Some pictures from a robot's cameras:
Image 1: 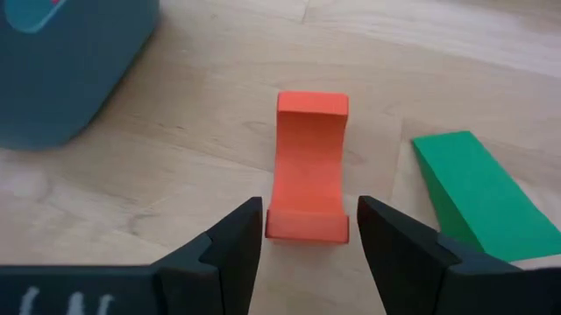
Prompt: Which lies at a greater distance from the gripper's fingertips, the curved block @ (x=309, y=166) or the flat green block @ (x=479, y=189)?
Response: the flat green block

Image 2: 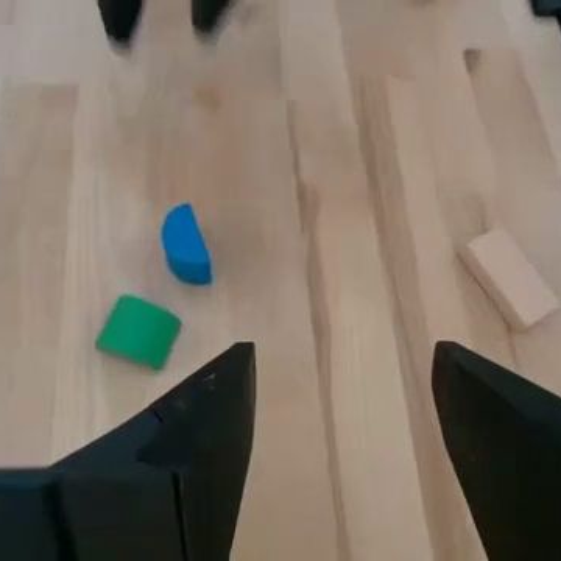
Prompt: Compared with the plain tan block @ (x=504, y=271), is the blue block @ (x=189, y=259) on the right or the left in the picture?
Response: left

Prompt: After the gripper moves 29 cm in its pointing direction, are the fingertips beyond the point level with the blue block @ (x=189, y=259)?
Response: yes

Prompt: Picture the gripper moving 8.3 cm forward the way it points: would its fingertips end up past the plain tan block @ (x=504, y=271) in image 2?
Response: no

